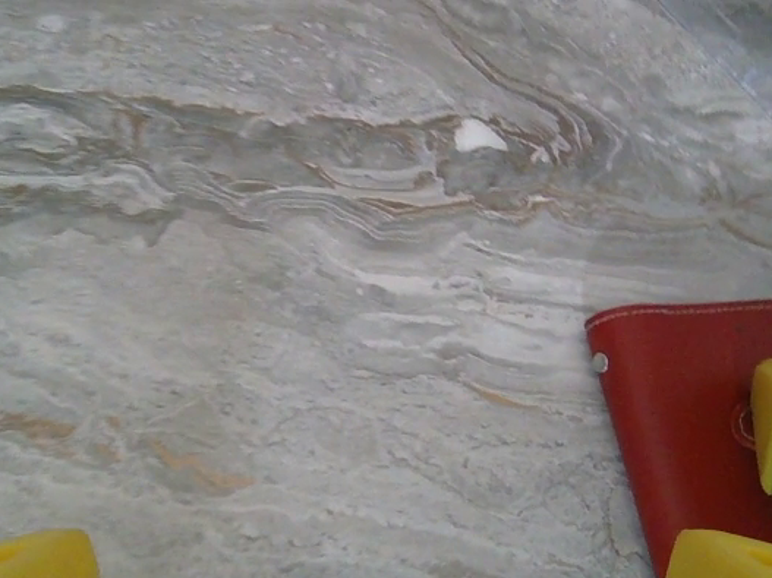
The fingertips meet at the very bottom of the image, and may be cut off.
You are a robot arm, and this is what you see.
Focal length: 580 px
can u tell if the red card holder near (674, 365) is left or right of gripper Right
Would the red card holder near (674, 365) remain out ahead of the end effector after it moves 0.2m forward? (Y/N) N
